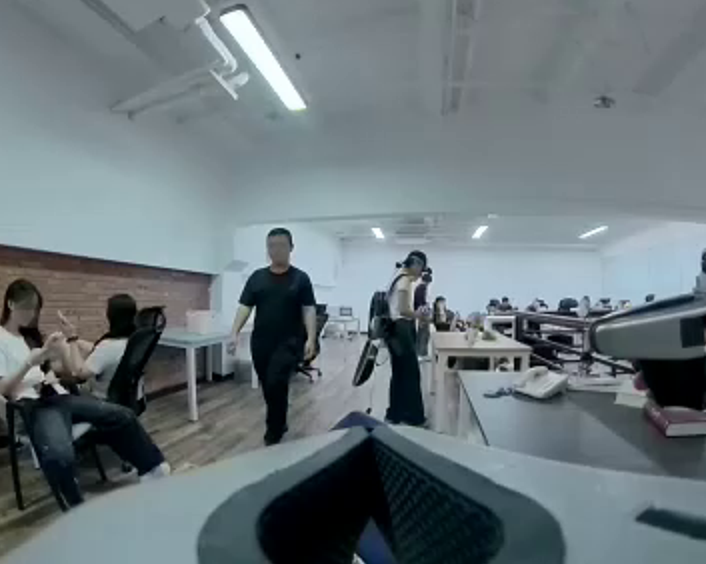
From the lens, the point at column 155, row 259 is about 2.8 m away.
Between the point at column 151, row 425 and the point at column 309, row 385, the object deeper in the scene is the point at column 309, row 385.
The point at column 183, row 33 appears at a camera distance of 1.9 m.
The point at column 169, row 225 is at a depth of 3.0 m.
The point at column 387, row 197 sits 3.6 m from the camera.
